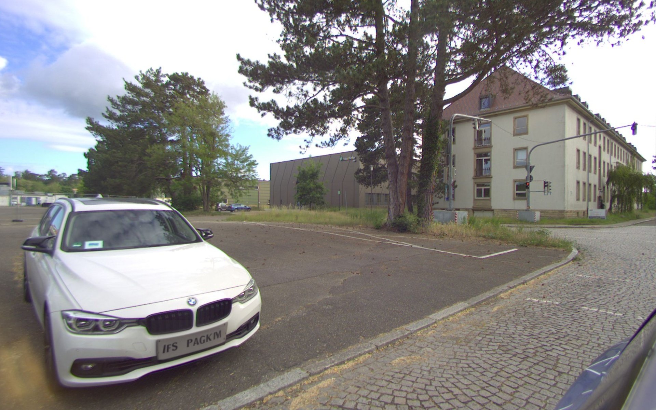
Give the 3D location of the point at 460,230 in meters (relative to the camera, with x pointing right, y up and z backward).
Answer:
(5.78, -1.20, -14.33)

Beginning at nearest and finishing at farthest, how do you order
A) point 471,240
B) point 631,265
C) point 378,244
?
point 631,265 → point 378,244 → point 471,240

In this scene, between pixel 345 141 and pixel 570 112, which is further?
pixel 570 112

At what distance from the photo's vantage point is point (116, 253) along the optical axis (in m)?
3.30

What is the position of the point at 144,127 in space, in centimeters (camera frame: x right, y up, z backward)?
(-2430, 962, -4593)

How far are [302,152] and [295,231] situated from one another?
325 cm

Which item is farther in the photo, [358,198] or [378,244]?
[358,198]

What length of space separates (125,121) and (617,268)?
47.4 metres

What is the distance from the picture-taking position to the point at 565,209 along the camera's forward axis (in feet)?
113

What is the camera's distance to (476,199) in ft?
135

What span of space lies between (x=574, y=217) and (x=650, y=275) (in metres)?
30.7

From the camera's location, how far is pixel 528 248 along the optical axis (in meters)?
10.8

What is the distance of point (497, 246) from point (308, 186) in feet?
111

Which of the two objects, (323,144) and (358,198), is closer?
(323,144)

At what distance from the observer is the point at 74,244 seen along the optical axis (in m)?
3.48

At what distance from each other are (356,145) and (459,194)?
1436cm

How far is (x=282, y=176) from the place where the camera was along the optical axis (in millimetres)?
72761

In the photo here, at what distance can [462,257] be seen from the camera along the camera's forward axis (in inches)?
360

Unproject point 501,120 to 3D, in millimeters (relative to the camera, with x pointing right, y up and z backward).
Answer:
(20567, 8994, -39196)

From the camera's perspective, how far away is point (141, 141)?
4318 centimetres

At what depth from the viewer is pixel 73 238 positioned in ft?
11.6

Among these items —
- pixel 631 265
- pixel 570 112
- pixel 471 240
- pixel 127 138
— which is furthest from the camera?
pixel 127 138

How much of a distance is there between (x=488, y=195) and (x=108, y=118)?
163ft
